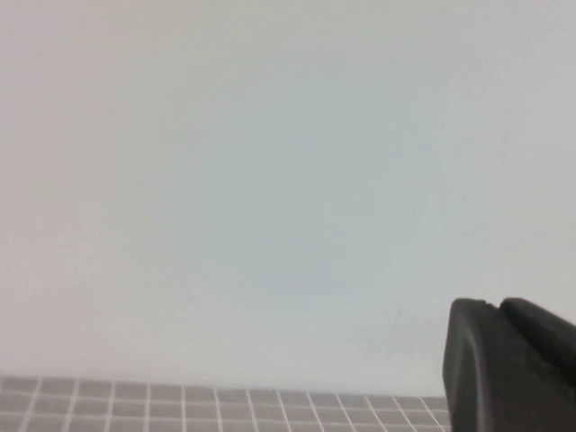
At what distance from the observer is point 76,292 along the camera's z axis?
0.74 meters

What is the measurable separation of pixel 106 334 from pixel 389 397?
1.454 feet

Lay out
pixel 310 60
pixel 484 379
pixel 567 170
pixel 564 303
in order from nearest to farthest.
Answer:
pixel 484 379
pixel 310 60
pixel 567 170
pixel 564 303

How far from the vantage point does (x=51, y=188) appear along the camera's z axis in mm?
691

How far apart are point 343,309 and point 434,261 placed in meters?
0.15

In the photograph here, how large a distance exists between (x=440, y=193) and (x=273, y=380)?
373 millimetres

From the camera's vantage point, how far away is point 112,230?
718 millimetres

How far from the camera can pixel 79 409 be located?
28.54 inches

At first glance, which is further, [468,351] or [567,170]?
[567,170]

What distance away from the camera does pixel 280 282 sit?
0.78 m

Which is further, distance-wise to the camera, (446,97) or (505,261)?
(505,261)

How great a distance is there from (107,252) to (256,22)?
1.158 ft

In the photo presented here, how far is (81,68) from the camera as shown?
0.66m

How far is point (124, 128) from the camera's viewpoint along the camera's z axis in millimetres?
684

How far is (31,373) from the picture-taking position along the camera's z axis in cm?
75.8

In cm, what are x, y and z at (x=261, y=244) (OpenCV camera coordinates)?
(-2.9, 3.0, 76.0)

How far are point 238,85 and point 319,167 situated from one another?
15.3 cm

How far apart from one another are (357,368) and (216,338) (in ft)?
0.75

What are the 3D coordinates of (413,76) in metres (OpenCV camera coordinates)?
(0.175, -0.196, 0.731)

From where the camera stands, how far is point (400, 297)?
825 millimetres

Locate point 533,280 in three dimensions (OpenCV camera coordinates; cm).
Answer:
(39.0, 9.0, 85.7)

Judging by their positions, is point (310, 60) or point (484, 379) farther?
point (310, 60)

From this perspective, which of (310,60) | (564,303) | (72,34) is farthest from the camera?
(564,303)
